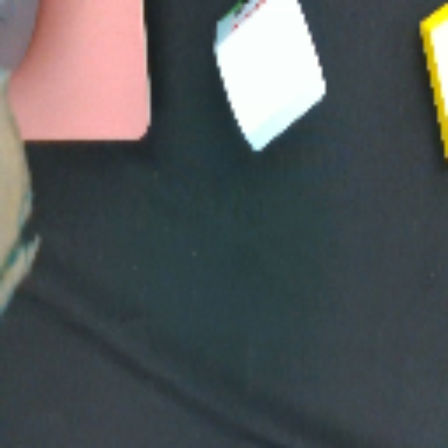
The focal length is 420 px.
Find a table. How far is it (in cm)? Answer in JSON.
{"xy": [229, 299], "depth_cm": 37.1}
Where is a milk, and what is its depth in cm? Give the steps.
Location: (271, 71)
Endpoints: (226, 84), (316, 54)
Size in the image = √((316 - 226)² + (84 - 54)²) = 95 px
Physical size ≈ 5.4 cm
Depth = focal length × physical size / size in the image = 420 × 5.4 / 95 = 23.9 cm
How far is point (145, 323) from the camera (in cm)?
37.9
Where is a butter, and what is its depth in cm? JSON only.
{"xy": [435, 61], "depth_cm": 30.4}
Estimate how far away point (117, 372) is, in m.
0.394
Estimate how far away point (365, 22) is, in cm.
30.3
